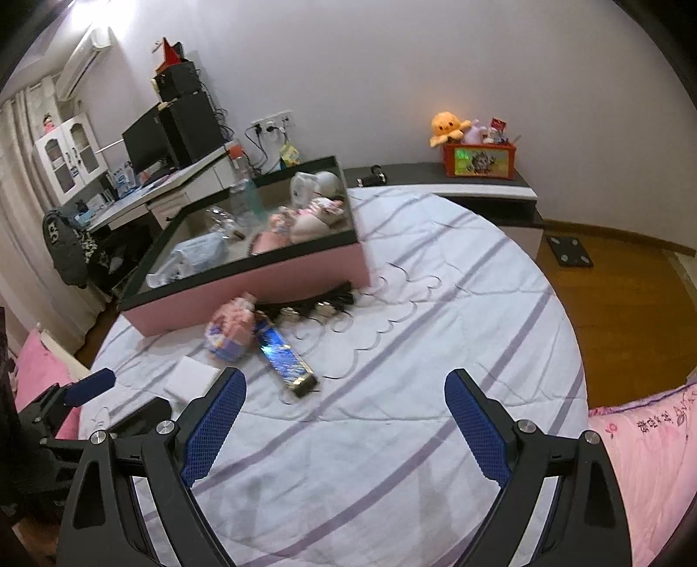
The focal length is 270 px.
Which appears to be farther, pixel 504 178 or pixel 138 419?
pixel 504 178

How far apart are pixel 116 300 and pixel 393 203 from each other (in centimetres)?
259.0

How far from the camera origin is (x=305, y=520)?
0.381 feet

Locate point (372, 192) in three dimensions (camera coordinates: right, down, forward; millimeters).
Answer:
(43, -153, 367)

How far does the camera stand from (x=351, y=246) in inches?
8.32

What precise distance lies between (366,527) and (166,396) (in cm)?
20.2

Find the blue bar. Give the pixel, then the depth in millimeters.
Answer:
[283, 356], 192 millimeters

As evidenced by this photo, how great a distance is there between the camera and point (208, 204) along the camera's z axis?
1.281 ft

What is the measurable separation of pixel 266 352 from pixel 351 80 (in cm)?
131.7

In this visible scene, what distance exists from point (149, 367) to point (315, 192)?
288 mm

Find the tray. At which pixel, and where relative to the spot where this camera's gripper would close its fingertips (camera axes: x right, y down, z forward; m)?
[244,292], offset (-0.090, -0.042, 0.103)

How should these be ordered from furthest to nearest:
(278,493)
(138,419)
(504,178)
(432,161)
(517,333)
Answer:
(432,161) > (504,178) > (517,333) > (278,493) > (138,419)

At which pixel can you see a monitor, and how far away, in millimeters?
(148,144), 1154 millimeters

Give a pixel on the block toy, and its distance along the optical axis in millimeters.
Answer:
[231, 329], 199 millimeters

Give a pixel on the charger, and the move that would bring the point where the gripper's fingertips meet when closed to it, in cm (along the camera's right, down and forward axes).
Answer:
(192, 380), offset (-12.1, 2.8, 5.5)

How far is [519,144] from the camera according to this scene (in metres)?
0.971

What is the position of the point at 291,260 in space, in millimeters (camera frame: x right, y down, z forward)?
(-42, -31, 214)

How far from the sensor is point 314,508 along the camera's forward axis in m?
0.121

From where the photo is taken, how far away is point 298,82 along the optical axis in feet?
3.268

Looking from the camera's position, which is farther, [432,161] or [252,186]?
[432,161]

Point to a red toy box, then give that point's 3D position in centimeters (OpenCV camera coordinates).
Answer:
(479,159), at (58.5, -59.6, 93.2)

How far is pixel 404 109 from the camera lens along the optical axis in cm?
102.4

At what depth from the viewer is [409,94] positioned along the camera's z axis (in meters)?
0.962
